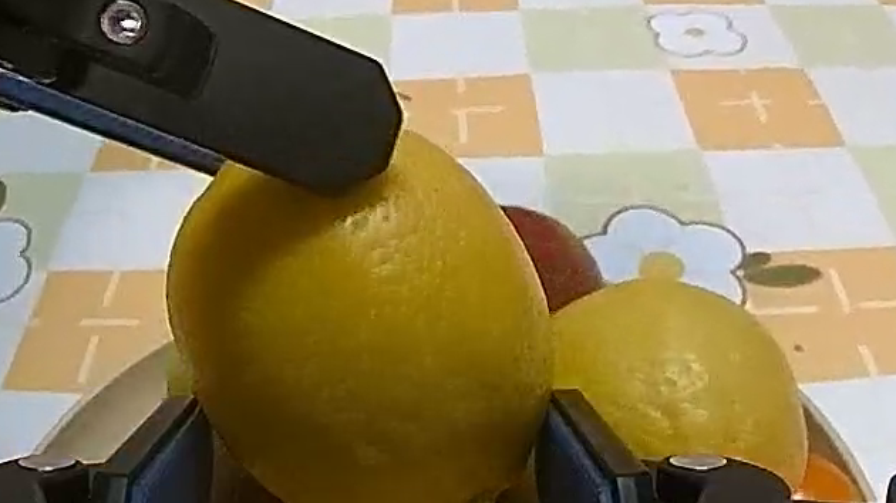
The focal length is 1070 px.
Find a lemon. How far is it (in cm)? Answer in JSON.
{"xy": [363, 340], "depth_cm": 12.0}
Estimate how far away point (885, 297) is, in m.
0.29
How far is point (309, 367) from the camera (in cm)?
12.1
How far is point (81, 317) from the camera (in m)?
0.32
